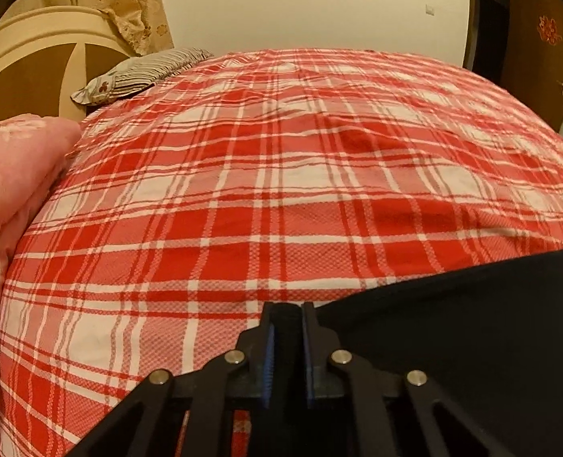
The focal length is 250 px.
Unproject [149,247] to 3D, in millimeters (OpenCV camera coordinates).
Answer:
(-105, 14, 175)

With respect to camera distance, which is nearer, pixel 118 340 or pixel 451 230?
pixel 118 340

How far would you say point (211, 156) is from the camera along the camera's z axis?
25.6cm

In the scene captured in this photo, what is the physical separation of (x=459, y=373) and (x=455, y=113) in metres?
0.479

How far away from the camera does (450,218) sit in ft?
0.553

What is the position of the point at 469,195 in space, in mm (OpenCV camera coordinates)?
(186, -37, 191)

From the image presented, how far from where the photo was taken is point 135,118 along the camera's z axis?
387 millimetres

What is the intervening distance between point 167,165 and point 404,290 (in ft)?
0.854

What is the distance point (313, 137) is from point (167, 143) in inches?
7.41

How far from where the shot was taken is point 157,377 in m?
0.060

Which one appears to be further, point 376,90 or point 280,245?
point 376,90

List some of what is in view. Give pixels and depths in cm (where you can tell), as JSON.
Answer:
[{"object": "striped pillow", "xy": [143, 74], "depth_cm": 60.0}, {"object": "cream headboard", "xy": [34, 54]}, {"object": "folded pink quilt", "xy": [10, 198]}]

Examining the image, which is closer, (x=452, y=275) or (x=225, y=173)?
(x=452, y=275)

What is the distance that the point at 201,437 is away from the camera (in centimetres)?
3.9

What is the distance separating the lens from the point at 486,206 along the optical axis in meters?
0.181

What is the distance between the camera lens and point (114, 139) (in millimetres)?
336

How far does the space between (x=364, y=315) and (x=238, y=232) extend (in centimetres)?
10.6

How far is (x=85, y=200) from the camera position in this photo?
0.771ft
